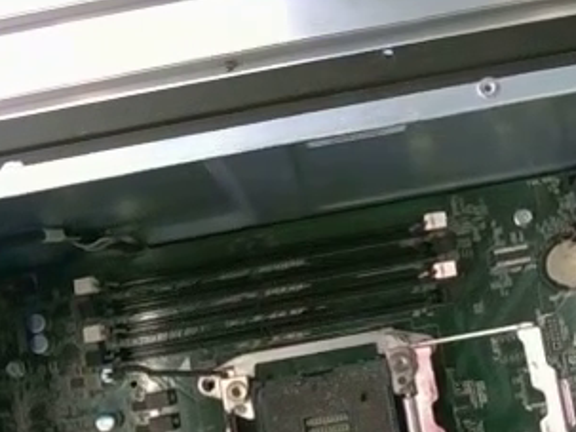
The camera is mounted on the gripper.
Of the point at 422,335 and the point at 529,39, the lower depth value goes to the point at 529,39.
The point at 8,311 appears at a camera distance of 332mm.
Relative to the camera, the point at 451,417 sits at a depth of 310mm.
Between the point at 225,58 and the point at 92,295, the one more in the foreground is the point at 92,295.
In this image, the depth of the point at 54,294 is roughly 332mm.
